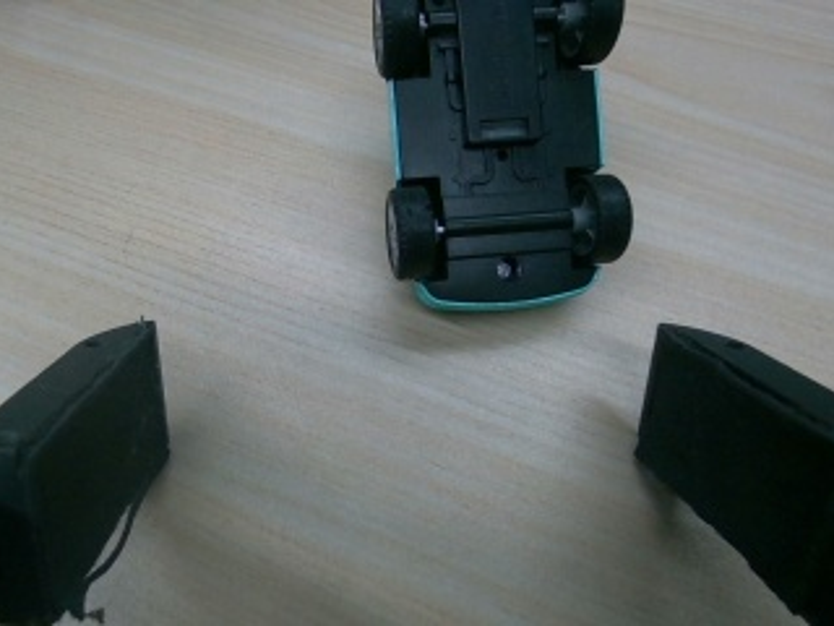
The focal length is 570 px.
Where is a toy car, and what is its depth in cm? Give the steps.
Position in the image: (506, 215)
Edge pixels: (398, 157), (601, 147)
Size in the image = sqrt((601 - 398)**2 + (157 - 147)**2) = 203 px
Actual size ~ 3.8 cm
Depth = focal length * actual size / size in the image = 570 * 3.8 / 203 = 10.7 cm
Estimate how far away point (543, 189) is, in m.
0.10
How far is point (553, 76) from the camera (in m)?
0.10
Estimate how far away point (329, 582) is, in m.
0.09
